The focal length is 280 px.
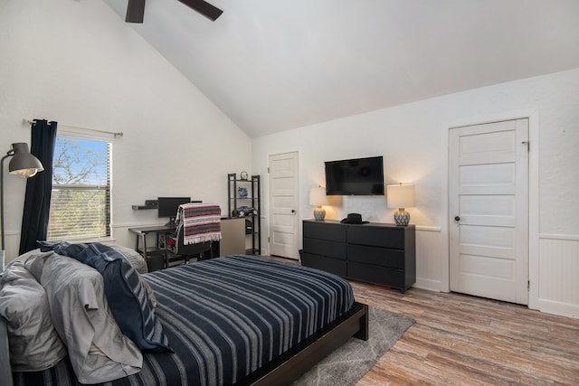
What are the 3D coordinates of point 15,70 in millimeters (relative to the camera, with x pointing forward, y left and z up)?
(3318, 3190, 1434)

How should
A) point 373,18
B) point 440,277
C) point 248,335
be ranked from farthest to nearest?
1. point 440,277
2. point 373,18
3. point 248,335

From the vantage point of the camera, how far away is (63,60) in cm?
364

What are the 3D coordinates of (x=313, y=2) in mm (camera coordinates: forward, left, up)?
(3025, -255, 2029)

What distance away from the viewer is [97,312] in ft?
3.89

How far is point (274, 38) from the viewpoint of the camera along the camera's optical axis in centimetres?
363

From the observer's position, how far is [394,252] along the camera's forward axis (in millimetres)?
3520

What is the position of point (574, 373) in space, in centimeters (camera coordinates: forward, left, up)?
(194, -194, -123)

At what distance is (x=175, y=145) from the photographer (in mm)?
4723

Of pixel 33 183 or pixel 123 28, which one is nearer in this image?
pixel 33 183

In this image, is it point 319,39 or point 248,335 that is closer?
point 248,335

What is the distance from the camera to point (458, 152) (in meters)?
3.48

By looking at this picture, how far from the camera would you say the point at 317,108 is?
455cm

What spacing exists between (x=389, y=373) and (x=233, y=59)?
416cm

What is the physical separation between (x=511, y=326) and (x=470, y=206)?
52.8 inches

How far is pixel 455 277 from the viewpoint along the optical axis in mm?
3512

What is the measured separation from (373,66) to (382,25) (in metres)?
0.55

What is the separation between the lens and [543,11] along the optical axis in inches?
97.0

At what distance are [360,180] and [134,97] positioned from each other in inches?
141

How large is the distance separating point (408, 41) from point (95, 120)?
13.4 feet

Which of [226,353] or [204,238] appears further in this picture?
[204,238]

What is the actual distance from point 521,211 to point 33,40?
236 inches

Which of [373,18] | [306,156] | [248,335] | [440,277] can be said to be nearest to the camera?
[248,335]
